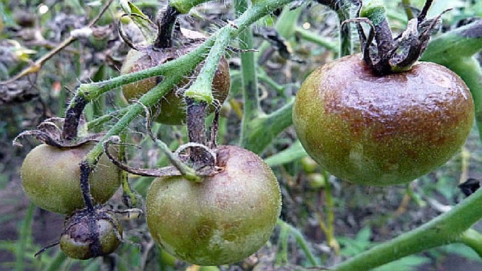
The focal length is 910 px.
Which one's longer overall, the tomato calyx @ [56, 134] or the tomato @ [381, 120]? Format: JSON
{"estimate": "tomato"}
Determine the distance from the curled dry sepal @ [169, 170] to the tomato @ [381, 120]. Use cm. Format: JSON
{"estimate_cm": 6.6}
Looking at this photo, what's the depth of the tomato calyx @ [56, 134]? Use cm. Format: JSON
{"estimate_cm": 31.4}
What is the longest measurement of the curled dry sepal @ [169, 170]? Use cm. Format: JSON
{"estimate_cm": 3.5}
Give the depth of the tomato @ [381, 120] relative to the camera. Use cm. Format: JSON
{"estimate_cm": 26.8}
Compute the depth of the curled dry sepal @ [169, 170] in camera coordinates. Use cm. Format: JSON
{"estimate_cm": 27.7}
